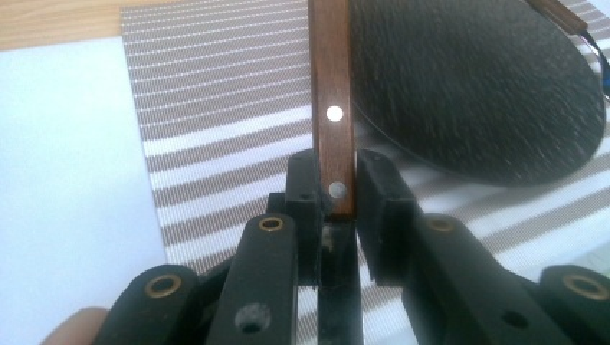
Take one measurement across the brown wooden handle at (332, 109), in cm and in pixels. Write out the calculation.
Physical size ≈ 1.2 cm
Edges: (312, 110), (350, 109)
Apparent size = √((350 - 312)² + (110 - 109)²) = 38 px
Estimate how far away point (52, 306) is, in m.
0.143
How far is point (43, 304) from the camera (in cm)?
14.3
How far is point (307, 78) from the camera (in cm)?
22.9
